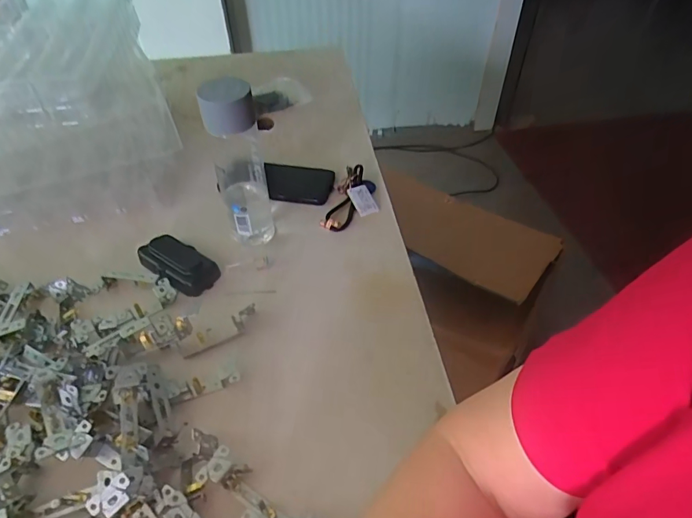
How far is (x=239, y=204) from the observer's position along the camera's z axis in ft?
1.767

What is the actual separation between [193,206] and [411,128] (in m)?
2.064

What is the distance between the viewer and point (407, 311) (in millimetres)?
501

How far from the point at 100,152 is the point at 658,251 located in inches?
80.63

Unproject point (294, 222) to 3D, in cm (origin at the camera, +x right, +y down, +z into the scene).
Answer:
(-7.2, -5.1, 61.2)

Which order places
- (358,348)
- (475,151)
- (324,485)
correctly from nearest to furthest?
1. (324,485)
2. (358,348)
3. (475,151)

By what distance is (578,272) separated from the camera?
1703 mm

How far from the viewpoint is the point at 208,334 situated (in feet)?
1.540

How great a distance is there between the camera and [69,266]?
58.9cm

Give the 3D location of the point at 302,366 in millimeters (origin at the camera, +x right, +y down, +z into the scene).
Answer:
(-44, 111, 457)

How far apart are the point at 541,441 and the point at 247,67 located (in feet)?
2.981

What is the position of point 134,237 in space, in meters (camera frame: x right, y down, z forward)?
(-0.293, -0.030, 0.615)

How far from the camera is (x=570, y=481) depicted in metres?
0.262

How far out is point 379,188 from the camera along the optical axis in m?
0.668

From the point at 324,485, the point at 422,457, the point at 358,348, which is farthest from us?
the point at 358,348

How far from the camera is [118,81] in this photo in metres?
0.647

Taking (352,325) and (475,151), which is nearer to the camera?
(352,325)

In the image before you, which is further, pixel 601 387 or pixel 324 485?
pixel 324 485

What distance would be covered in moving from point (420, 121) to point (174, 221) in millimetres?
2057

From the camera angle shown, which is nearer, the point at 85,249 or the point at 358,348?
the point at 358,348

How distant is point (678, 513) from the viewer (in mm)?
188

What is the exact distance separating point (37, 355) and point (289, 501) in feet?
0.935

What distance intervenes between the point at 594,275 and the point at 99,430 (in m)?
1.771
